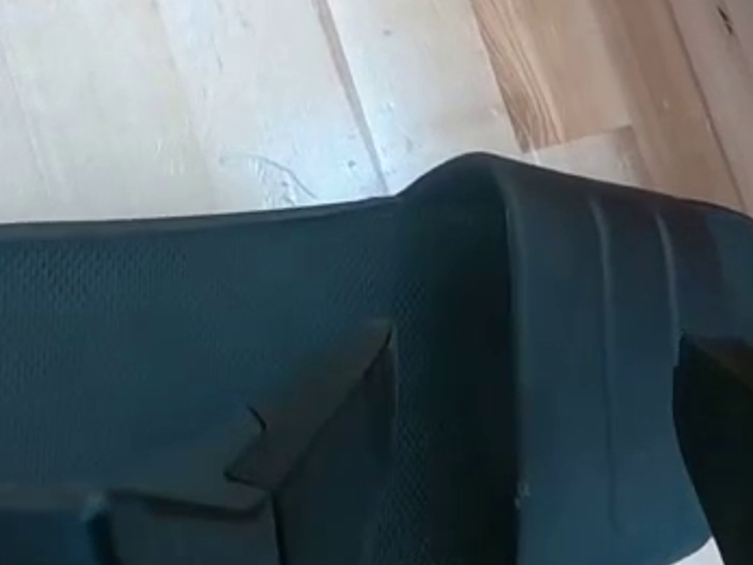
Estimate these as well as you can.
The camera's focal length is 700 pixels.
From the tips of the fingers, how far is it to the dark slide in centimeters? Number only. 9.3
